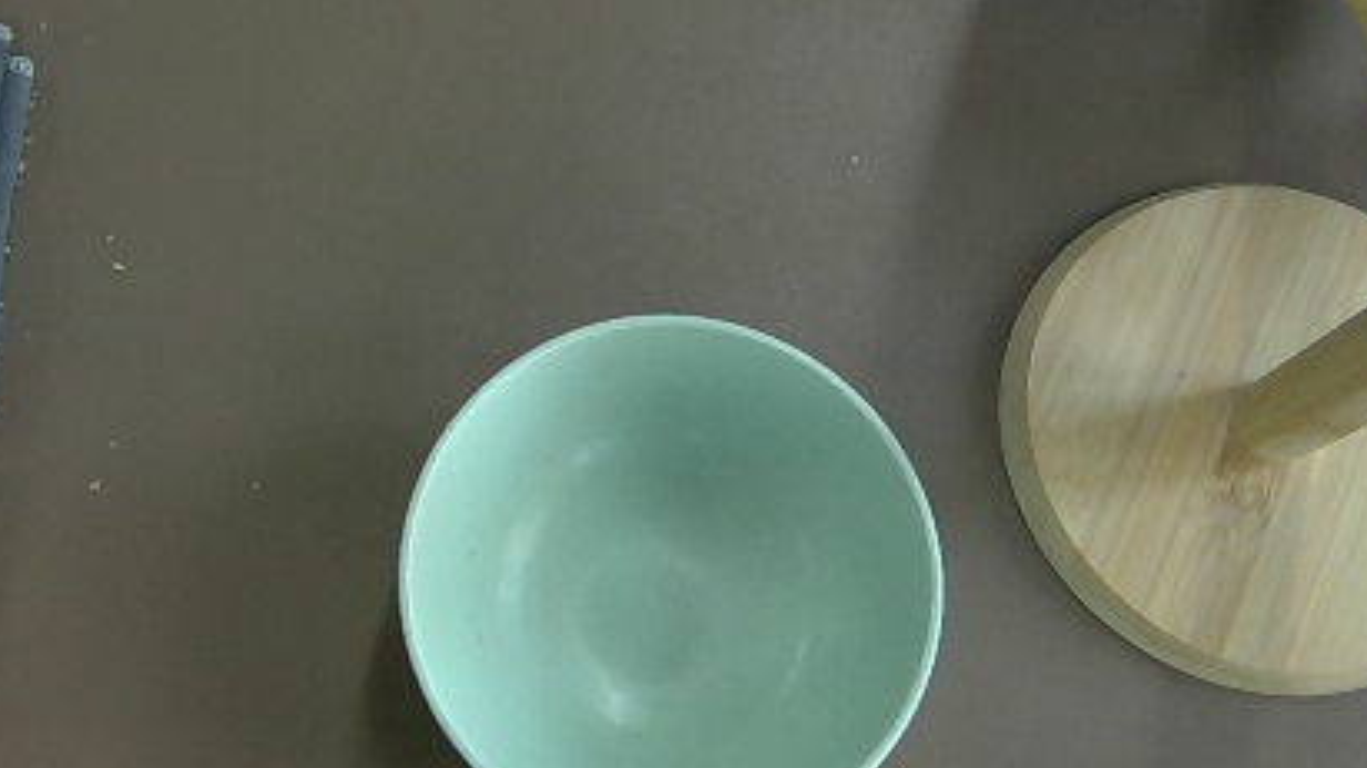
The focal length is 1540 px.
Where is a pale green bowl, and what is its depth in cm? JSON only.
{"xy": [670, 556], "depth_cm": 42.6}
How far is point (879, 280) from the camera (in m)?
0.465
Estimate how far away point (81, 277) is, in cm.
46.6
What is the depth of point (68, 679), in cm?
42.9
